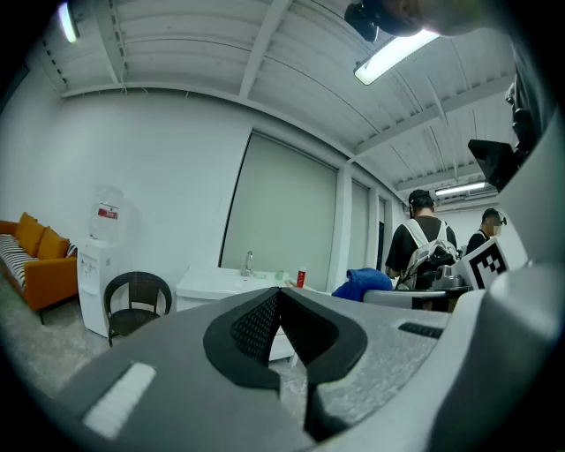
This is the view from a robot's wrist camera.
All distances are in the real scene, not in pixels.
Q1. Between the point at (274,269) and the point at (327,278), how far is it? Tell me briefly.
A1. ~0.88 m

Q2. Measure how far the point at (174,295) and the point at (350,244) are from each other. Tell me briefly.
A2. Roughly 2.44 m.

Q3. Is the point at (174,295) or the point at (350,244) the nearer one? Answer in a sentence.
A3. It looks like the point at (174,295) is nearer.

Q4. Range to the point at (274,269)? Answer in a sentence.
A4. I'd say 1.54 m.

Q5. Say which is more distant from the camera: the point at (285,114) or the point at (391,234). Tell me briefly.
A5. The point at (391,234), I'd say.

